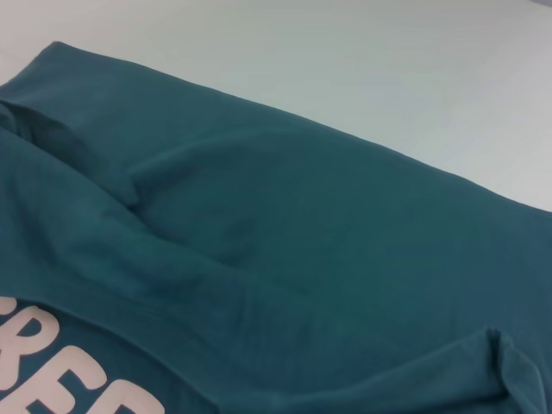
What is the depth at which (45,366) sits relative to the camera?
0.304 m

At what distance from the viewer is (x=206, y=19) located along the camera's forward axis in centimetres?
63.4

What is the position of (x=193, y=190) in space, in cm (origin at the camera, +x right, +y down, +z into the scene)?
(-6.9, -1.5, 41.2)

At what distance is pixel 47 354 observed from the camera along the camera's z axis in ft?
1.014

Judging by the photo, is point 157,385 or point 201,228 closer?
point 157,385

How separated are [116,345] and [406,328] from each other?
7.07 inches

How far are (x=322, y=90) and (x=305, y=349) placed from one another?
0.990 feet

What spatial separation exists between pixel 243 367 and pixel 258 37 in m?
0.423

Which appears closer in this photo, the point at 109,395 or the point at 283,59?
the point at 109,395

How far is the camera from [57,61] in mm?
547

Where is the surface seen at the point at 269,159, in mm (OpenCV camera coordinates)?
(-10, -42, 446)

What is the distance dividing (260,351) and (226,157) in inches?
7.29

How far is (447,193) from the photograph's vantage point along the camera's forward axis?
1.411ft

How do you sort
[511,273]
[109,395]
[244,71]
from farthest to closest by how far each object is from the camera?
1. [244,71]
2. [511,273]
3. [109,395]

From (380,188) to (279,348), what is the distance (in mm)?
173

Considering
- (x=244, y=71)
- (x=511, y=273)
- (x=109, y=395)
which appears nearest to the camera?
(x=109, y=395)

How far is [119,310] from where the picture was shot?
1.071ft

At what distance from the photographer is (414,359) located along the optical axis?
0.318m

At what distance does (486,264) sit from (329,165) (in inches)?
5.80

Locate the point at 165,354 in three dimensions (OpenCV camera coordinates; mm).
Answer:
(-68, 86, 309)

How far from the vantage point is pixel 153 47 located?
579mm

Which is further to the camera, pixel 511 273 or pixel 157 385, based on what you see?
pixel 511 273

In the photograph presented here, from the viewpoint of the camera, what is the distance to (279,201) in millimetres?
410
